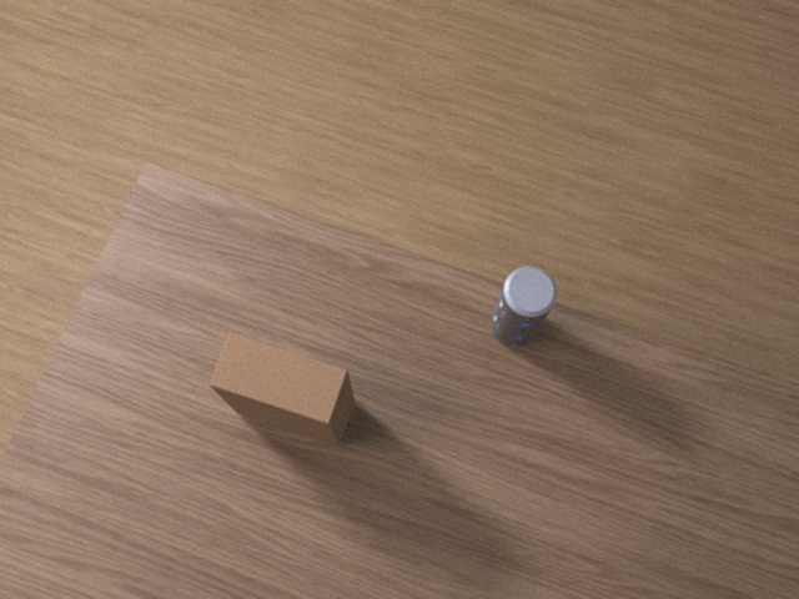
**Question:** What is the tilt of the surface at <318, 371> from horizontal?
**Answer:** 0 deg

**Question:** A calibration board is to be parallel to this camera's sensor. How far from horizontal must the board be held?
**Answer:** 17 deg

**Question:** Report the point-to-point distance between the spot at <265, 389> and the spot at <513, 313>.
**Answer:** 0.257m

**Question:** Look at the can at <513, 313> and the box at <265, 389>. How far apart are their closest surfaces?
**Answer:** 0.172m

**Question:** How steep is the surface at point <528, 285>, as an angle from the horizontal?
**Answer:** 0 deg

